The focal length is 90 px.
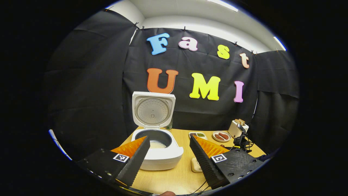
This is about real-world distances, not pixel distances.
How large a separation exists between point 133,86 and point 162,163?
0.772 meters

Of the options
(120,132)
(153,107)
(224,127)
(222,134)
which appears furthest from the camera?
(224,127)

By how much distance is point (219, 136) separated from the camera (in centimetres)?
62.0

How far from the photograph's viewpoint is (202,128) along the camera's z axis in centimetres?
87.0

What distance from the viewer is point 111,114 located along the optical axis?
2.138 ft

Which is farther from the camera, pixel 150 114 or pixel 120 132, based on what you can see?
pixel 120 132

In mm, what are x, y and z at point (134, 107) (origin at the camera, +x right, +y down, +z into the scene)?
(-201, 43, 402)

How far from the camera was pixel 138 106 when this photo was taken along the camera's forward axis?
0.417 m

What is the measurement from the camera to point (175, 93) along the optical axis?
83.2 centimetres

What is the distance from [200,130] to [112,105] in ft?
3.111

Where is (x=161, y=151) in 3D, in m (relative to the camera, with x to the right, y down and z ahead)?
(-0.047, 0.218, 0.267)

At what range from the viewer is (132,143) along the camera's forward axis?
0.104 meters

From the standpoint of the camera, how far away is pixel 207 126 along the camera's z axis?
2.861 feet

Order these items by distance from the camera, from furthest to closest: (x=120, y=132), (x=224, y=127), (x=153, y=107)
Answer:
(x=224, y=127) > (x=120, y=132) > (x=153, y=107)

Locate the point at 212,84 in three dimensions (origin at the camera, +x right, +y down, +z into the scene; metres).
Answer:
(0.400, -0.174, 0.833)

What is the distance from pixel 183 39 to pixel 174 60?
1.076 ft

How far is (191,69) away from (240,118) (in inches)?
33.58

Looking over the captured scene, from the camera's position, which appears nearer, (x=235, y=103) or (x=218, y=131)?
(x=218, y=131)

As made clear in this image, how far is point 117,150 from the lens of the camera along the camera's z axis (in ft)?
0.246

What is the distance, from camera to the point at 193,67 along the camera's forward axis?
80.4cm

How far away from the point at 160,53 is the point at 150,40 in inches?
9.27

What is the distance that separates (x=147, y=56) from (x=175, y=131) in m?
0.872

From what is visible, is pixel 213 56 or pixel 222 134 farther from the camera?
pixel 213 56
